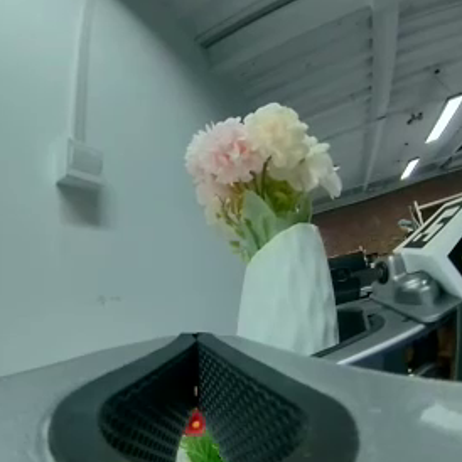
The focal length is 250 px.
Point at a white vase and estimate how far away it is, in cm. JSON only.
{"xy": [285, 306], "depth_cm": 14.6}
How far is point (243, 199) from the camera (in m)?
0.172
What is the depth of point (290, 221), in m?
0.166
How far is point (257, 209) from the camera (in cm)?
17.0
